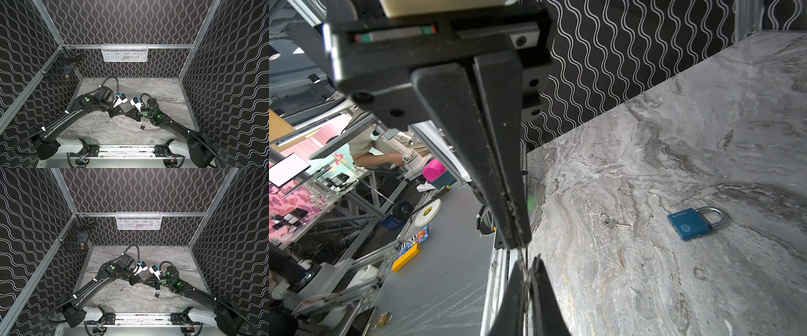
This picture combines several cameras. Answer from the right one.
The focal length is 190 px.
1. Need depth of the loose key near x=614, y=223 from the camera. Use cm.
Depth: 33.2 centimeters.
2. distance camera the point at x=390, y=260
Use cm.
I'd say 63.8 centimeters.
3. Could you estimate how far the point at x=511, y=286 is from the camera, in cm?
Looks like 7.4 centimeters.
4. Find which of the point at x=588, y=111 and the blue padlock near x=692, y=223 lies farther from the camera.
Looks like the point at x=588, y=111.
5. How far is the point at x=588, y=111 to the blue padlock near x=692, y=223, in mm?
It's about 481 millimeters.
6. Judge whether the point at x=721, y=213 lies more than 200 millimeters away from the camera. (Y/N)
Y
